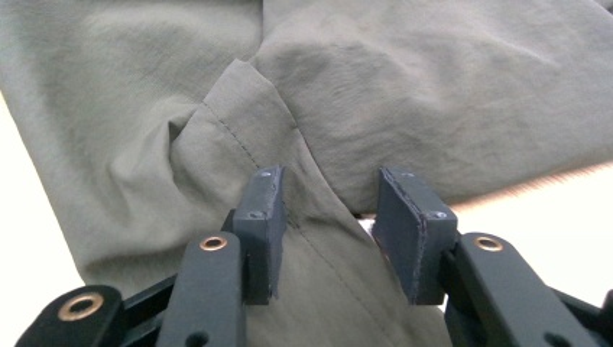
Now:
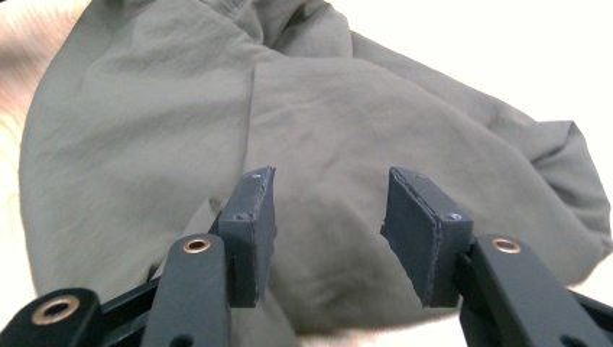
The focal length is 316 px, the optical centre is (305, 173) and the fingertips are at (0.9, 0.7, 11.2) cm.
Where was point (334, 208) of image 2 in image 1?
[353, 49]
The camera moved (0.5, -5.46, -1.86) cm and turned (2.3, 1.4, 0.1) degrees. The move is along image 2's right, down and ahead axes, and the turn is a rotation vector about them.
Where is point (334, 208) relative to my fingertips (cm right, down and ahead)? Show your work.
Same point in image 1: (353, 49)
Lens distortion: small
Corrected for the turn = (353, 49) rotated by (-2.3, -1.4, -0.1) degrees = (344, 64)
Parallax in y = 64 - 208 = -144 px
Pixels from centre = 64 - 173 = -109 px
Depth = (focal length × move down - pixels from centre × move ahead) / parallax = (316 × (-5.46) - (-109) × (-1.86)) / (-144) = (-1725.36 - 202.74) / (-144) = -1928.1 / (-144) = 13.4 cm
Right of the camera = (x - centre x) × depth / focal length = (334 - 305) × 13.4 / 316 = 1.2 cm
Down from the camera = (y - centre y) × depth / focal length = (208 - 173) × 13.4 / 316 = 1.5 cm
Offset = (right, down, depth) - fingertips = (1.2, 1.5, 13.4) - (0.9, 0.7, 11.2) = (0.3, 0.8, 2.2) cm
Between the fingers? no
